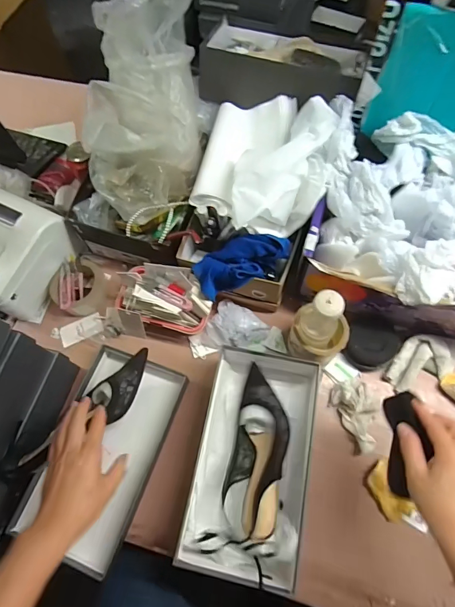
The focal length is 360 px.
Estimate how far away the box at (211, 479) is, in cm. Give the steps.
Edges: (285, 355), (234, 582)
Actual span ≈ 34.4 cm
Span in the image = √((285 - 234)² + (582 - 355)²) = 233 px
Distance from the camera = focal length × actual span / span in the image = 360 × 34.4 / 233 = 53.2 cm
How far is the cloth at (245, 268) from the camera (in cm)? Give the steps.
Edges: (197, 280), (289, 241)
Actual span ≈ 16.7 cm
Span in the image = √((289 - 197)² + (280 - 241)²) = 100 px
Distance from the camera = focal length × actual span / span in the image = 360 × 16.7 / 100 = 60.1 cm
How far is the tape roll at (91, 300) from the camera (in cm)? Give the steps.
Edges: (49, 287), (120, 287)
Actual span ≈ 13.9 cm
Span in the image = 120 - 49 = 71 px
Distance from the camera = focal length × actual span / span in the image = 360 × 13.9 / 71 = 70.5 cm
